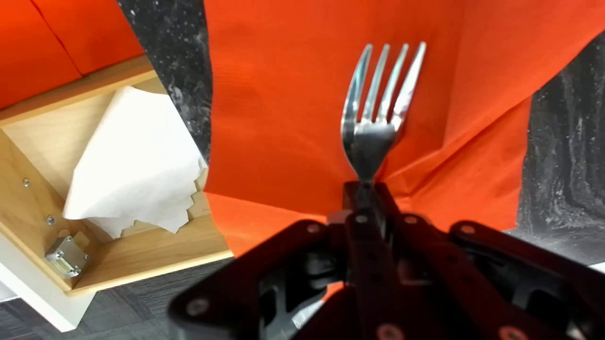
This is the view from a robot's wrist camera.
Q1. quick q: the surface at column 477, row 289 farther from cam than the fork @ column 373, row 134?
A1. no

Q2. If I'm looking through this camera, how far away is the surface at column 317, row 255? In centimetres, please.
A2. ~11.8 centimetres

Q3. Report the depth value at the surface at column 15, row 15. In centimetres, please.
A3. ~31.8 centimetres

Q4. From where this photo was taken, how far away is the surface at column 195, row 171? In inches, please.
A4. ~16.9 inches

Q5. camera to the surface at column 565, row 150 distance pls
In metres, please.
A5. ~0.252 metres

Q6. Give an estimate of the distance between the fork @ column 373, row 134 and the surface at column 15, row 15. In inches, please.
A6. ~14.0 inches

